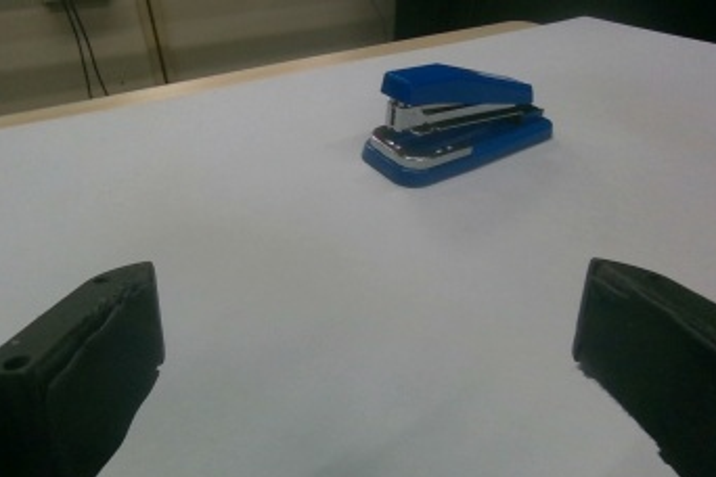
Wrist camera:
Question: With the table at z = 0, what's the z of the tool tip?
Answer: About 6.6cm

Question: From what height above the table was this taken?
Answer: About 14.2cm

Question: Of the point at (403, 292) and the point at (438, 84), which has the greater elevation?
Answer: The point at (438, 84)

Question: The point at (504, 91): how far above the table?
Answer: About 3.7cm

